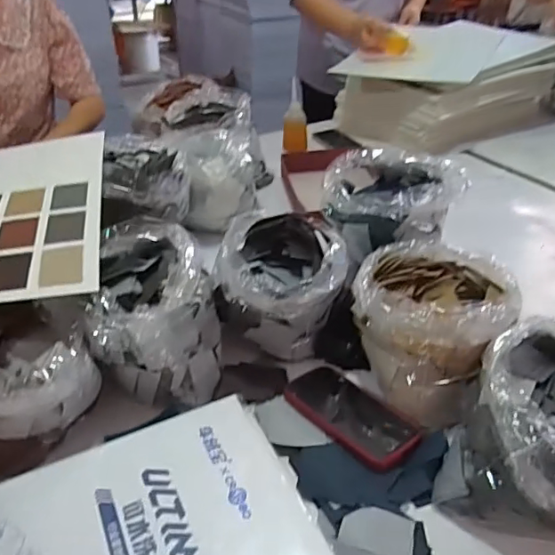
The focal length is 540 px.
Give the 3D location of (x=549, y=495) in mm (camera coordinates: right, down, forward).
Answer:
(240, 193, 473)

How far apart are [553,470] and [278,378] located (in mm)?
351

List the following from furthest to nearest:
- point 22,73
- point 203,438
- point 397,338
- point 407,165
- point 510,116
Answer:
point 510,116
point 22,73
point 407,165
point 397,338
point 203,438

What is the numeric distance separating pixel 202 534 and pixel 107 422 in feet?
0.74

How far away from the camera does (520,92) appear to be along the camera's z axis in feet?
5.13

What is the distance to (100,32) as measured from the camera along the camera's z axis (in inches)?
85.06

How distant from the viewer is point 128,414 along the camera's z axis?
0.67 m

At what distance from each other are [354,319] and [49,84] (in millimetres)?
1079

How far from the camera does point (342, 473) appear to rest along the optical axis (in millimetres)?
584

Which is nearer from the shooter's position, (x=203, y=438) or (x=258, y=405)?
(x=203, y=438)

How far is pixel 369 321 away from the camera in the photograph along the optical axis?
2.217 ft

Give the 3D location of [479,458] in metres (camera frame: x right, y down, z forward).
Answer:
(0.204, 0.183, 0.540)

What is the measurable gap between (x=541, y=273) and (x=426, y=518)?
637mm

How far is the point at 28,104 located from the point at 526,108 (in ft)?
4.53

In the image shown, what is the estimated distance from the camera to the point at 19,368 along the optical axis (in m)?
0.62

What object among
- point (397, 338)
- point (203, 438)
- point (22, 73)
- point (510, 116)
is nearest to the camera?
point (203, 438)

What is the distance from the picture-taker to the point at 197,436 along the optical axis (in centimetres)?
59.3

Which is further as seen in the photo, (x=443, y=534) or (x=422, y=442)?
(x=422, y=442)

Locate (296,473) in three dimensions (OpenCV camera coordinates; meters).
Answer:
(0.021, 0.219, 0.599)

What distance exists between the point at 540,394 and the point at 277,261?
1.195 feet

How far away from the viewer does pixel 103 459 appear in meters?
0.58

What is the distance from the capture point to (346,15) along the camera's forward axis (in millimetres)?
1418

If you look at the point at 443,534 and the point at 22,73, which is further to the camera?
the point at 22,73
